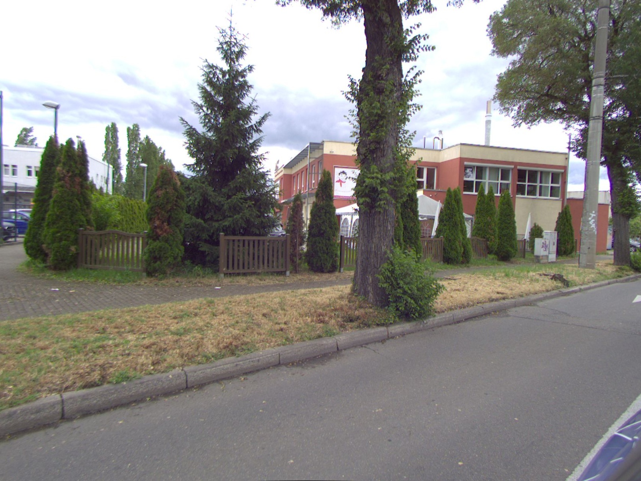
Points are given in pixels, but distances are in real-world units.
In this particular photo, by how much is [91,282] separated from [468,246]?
13.7 metres

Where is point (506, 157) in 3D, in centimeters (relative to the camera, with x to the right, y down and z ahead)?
(1260, -545, 2742)

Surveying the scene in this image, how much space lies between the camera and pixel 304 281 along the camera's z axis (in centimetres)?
1034

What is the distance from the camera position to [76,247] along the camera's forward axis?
984 centimetres

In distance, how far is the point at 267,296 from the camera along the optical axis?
6910 mm

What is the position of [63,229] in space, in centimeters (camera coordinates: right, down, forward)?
(-643, -25, 973)

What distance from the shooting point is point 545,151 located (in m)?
28.1

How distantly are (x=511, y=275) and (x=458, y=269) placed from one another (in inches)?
126

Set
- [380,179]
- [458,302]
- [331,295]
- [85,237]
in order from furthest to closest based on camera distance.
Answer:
1. [85,237]
2. [458,302]
3. [331,295]
4. [380,179]

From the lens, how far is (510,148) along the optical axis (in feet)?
90.1

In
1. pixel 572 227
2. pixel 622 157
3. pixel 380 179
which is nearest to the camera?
pixel 380 179

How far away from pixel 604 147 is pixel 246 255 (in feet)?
54.9

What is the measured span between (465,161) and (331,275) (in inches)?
736

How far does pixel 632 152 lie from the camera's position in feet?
58.1

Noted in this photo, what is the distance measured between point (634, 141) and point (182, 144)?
18135mm

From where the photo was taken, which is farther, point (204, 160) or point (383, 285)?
point (204, 160)

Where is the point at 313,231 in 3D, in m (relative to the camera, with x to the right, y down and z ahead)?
(-0.23, -0.27, 11.82)

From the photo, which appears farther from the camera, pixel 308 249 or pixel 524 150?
pixel 524 150

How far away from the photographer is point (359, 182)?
6.59 m

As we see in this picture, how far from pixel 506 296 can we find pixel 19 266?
486 inches

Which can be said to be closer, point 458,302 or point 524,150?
point 458,302

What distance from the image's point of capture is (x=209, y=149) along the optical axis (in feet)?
36.9

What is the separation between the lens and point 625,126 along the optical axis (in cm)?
1749
